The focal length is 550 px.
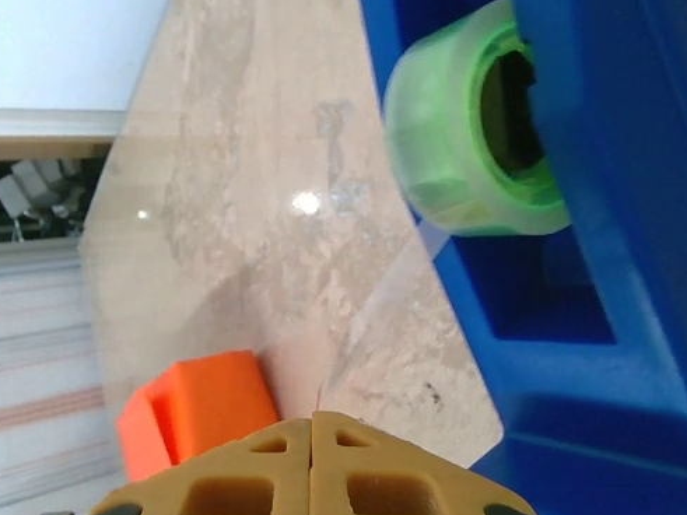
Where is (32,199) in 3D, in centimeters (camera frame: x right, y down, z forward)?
(-161.7, -30.1, 276.0)

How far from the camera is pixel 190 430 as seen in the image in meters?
0.30

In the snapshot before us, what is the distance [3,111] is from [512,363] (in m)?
0.71

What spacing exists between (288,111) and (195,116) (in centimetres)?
14.0

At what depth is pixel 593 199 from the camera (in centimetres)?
9.6

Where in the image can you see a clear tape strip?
[371,315]

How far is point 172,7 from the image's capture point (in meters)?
0.42

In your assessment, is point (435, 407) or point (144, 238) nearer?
point (435, 407)

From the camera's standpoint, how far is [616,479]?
113 mm

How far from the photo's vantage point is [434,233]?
12.9 cm

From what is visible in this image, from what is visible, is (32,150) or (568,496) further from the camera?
(32,150)

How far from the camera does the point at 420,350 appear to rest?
0.760 ft

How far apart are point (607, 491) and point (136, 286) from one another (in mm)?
568

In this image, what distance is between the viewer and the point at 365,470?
73mm

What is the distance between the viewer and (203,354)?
0.45m

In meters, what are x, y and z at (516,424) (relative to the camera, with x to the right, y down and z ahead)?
(0.042, 0.041, 0.138)

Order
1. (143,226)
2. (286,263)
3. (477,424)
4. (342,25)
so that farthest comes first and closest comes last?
(143,226) → (286,263) → (342,25) → (477,424)

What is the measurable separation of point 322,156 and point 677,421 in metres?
0.20
